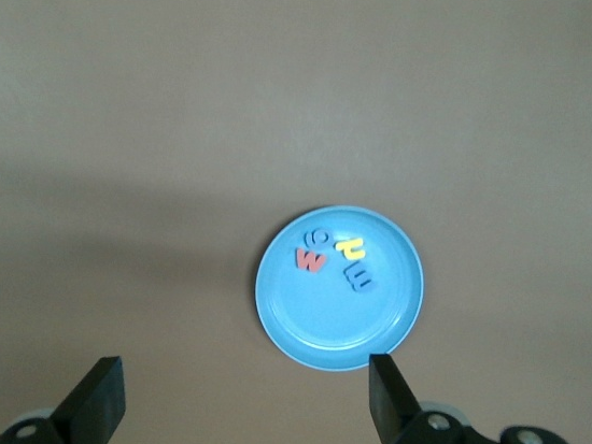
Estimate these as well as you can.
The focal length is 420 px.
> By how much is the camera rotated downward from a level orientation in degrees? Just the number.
80
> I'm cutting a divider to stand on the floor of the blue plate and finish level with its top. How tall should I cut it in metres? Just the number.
0.018
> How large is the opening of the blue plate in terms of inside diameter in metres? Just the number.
0.185
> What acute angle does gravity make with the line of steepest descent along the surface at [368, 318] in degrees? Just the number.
86
